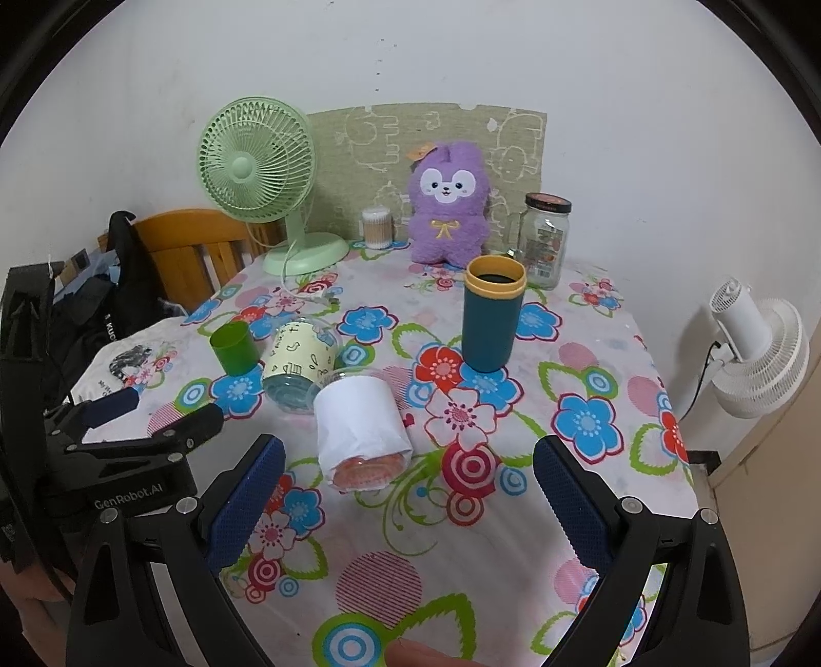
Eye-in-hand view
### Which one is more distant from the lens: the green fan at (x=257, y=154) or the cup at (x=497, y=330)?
green fan

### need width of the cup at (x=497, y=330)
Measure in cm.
5.4

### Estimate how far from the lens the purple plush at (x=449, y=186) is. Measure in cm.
46.2

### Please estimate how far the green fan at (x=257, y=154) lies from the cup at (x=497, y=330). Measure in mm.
405

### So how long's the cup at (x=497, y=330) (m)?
0.121

